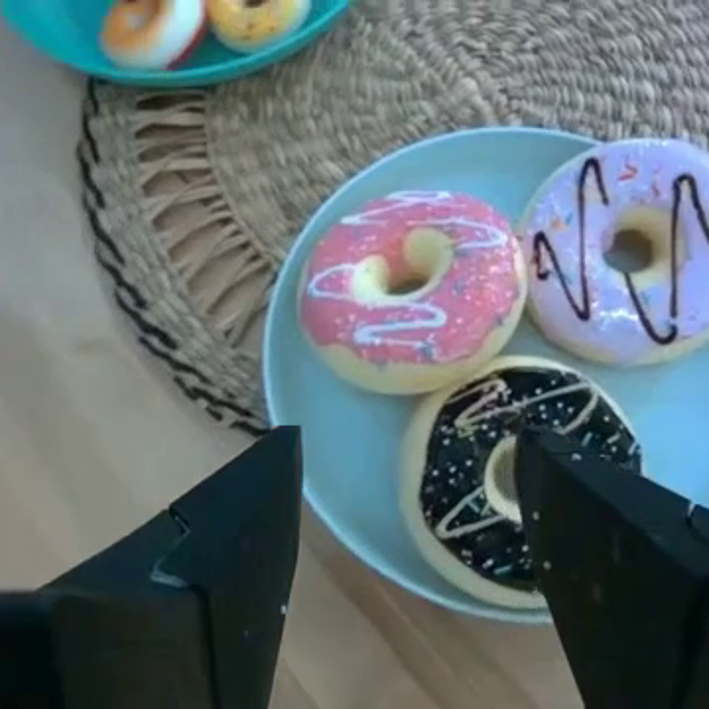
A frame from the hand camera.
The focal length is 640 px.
Is the TCP nearer the cream donut at column 643, row 215 or the tiny donut at column 528, row 392? Use a full sentence. Out of the cream donut at column 643, row 215 and the tiny donut at column 528, row 392, the TCP is closer to the tiny donut.
